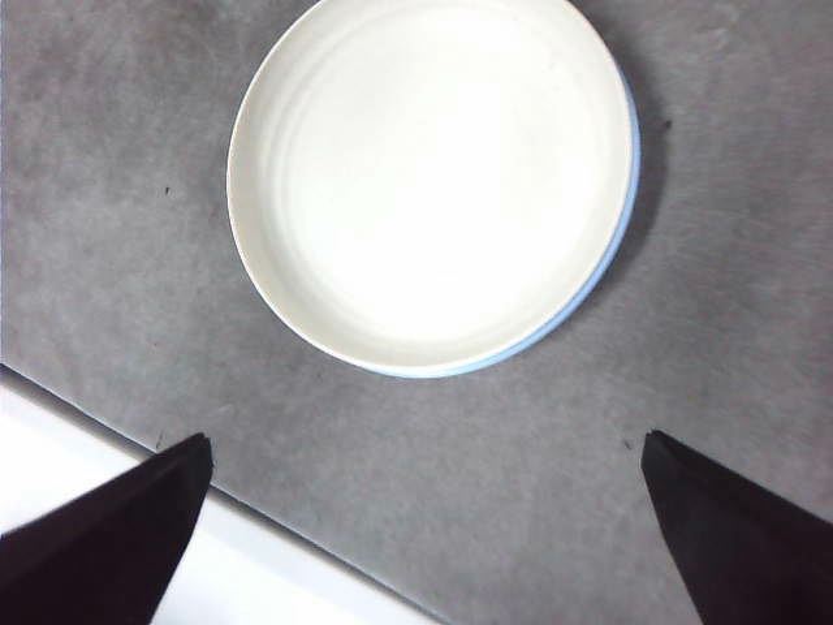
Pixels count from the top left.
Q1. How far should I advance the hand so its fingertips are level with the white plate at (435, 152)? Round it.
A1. Roughly 21 cm ahead of the tips.

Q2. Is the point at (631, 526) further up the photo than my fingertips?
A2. No.

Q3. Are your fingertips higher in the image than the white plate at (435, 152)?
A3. No.

